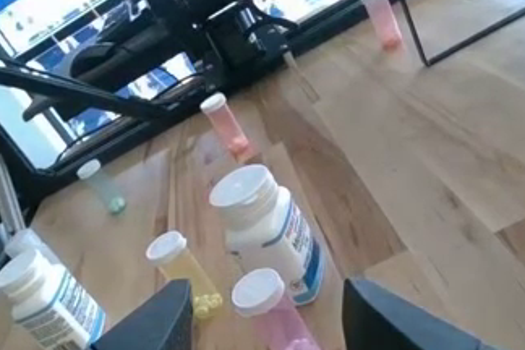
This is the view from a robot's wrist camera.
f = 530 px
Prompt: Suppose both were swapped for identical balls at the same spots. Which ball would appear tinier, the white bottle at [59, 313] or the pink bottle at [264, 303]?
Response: The white bottle.

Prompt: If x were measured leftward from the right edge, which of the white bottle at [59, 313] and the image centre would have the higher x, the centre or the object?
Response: The object.

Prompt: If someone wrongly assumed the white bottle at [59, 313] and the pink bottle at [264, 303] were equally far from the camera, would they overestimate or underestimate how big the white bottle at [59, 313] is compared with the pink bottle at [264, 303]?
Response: Underestimate.

